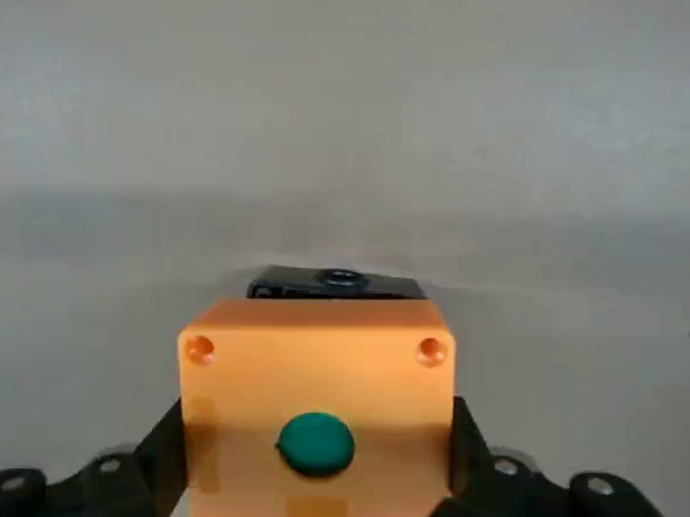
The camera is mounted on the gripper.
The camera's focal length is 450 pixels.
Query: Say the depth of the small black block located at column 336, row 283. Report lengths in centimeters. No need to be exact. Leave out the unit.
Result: 18
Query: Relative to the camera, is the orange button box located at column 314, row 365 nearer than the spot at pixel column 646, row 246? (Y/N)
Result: Y
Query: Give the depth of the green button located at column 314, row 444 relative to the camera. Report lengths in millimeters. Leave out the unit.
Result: 124
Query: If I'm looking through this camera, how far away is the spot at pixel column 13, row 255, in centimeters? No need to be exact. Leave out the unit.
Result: 20
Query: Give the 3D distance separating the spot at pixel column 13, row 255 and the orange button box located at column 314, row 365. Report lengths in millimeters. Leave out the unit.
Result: 160
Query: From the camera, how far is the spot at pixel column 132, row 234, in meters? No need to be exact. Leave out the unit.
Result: 0.20
